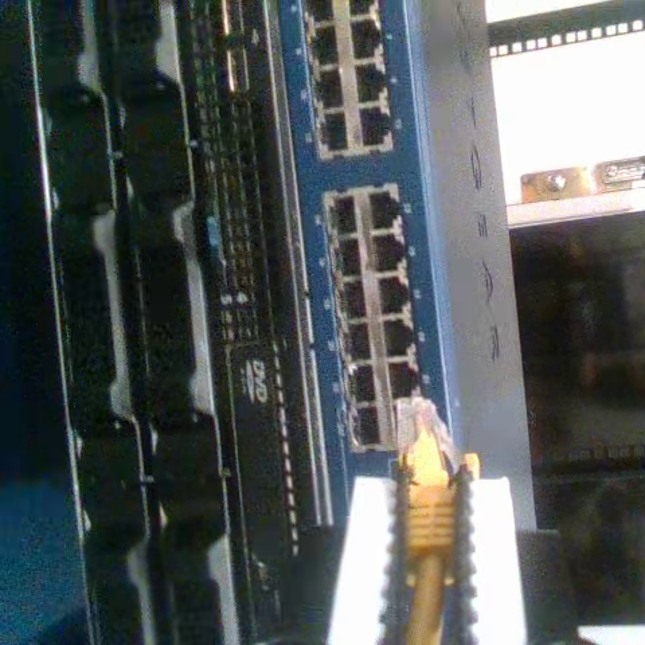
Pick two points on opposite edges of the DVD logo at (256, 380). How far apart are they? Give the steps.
Physical size ≈ 1.4 cm
Opposite edges: (254, 359), (258, 400)
Apparent size = √((258 − 254)² + (400 − 359)²) = 41 px
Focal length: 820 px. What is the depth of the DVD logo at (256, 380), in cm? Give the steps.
Depth = focal length × physical size / apparent size = 820 × 1.4 / 41 = 28.0 cm
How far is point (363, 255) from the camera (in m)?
0.27
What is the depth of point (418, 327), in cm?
27.1
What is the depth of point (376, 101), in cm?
27.2
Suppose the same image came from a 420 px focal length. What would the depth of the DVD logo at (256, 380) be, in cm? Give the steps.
Depth = focal length × physical size / apparent size = 420 × 1.4 / 41 = 14.3 cm
